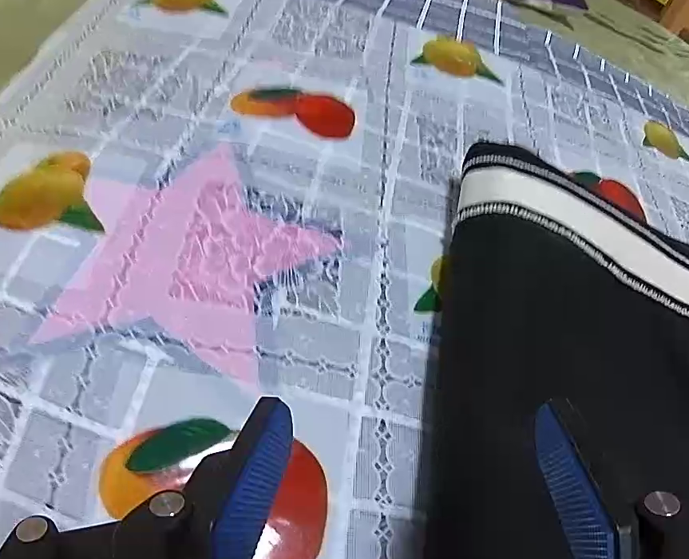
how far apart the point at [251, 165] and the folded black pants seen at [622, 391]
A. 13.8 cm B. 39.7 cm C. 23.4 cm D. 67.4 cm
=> C.
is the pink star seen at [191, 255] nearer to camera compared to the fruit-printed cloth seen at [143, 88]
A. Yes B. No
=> A.
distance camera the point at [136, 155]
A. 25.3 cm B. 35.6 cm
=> A.
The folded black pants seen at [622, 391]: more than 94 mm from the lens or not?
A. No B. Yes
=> B.
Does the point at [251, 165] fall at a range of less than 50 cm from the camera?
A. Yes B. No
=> A.
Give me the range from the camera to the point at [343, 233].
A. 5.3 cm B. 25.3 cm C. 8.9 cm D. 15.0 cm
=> B.
